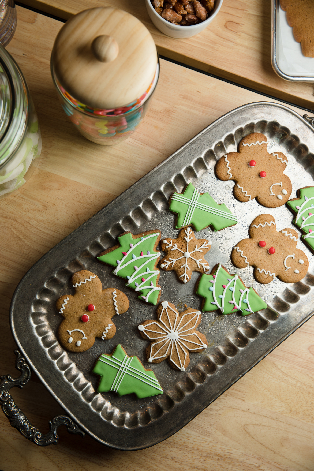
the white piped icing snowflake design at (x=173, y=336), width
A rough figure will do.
8 cm
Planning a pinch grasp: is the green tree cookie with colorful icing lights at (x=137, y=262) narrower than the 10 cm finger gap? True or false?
true
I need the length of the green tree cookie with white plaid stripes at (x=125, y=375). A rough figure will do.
8 cm
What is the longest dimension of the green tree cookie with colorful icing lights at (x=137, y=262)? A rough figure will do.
9 cm
